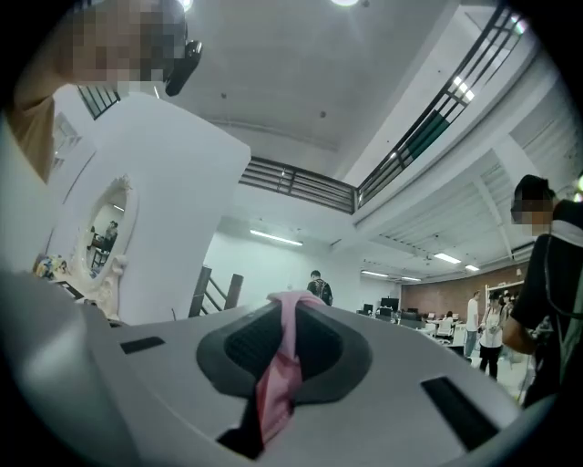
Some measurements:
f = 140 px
Please estimate how far the point at [385, 181] lies from the point at [336, 172]. (in feet) Just the number.
8.9
Depth-wise, which is further back, the point at [385, 181] or the point at [373, 239]?
point at [373, 239]
Looking at this photo, what's the depth of the point at [336, 172] (feet)? Just the number.
15.0
Camera-to-point at [251, 219] range (feet)? Just the number.
10.4
